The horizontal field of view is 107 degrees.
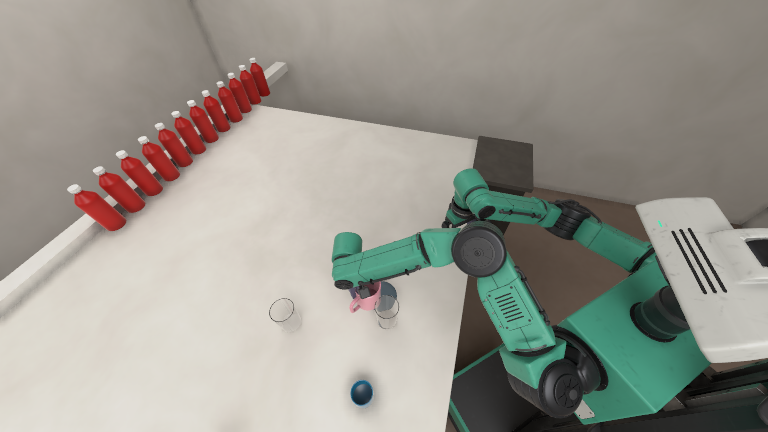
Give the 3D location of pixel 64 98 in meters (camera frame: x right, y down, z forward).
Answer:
(-1.664, -0.612, 1.505)

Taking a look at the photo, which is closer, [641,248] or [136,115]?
[641,248]

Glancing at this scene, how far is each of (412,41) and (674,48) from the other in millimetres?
1337

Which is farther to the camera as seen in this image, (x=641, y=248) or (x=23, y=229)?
(x=23, y=229)

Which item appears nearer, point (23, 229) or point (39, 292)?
point (39, 292)

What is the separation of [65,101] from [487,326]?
2555 millimetres

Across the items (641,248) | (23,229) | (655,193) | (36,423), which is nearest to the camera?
(641,248)

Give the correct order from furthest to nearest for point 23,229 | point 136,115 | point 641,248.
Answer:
point 136,115 > point 23,229 > point 641,248

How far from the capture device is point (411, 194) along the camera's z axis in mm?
1286

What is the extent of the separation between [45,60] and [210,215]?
119.6 cm

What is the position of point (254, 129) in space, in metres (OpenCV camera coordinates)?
(-0.735, -0.491, 1.639)

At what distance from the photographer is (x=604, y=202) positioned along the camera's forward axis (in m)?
2.177

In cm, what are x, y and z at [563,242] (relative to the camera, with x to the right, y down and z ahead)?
(121.7, 18.0, 195.9)

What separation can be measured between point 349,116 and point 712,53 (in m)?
2.097

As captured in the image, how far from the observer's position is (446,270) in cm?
104.1

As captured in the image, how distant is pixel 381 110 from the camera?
220.4 cm

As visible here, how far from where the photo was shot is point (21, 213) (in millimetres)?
1445

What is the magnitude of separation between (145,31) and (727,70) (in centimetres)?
323.7

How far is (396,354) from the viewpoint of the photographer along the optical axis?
0.866 m

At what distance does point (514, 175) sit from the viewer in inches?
52.21

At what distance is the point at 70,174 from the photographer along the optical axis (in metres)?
1.595

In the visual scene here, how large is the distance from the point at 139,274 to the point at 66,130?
1144 millimetres

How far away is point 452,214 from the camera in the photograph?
2.510 ft
